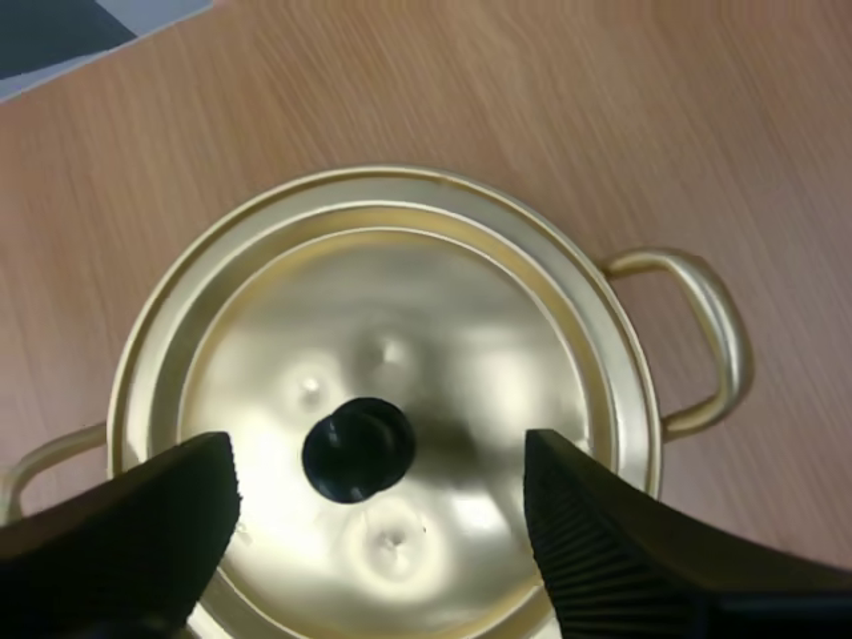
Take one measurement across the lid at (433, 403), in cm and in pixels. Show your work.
True size ~ 17.8 cm
Edge pixels: (113, 403), (652, 403)
Size in the image = 652 - 113 = 539 px
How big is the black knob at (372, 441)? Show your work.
True size ~ 3.2 cm
Edge pixels: (312, 482), (406, 419)
Size in the image = sqrt((406 - 312)**2 + (482 - 419)**2) = 113 px
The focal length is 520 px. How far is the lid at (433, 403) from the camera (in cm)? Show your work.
Depth = focal length * true size / size in the image = 520 * 17.8 / 539 = 17.2 cm
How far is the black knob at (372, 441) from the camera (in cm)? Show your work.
Depth = focal length * true size / size in the image = 520 * 3.2 / 113 = 14.7 cm
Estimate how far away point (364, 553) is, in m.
0.167
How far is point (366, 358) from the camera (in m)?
0.174
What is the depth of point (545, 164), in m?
0.235
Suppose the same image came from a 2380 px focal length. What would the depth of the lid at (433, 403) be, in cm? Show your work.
Depth = focal length * true size / size in the image = 2380 * 17.8 / 539 = 78.6 cm
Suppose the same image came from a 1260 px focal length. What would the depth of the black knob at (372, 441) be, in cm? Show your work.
Depth = focal length * true size / size in the image = 1260 * 3.2 / 113 = 35.7 cm
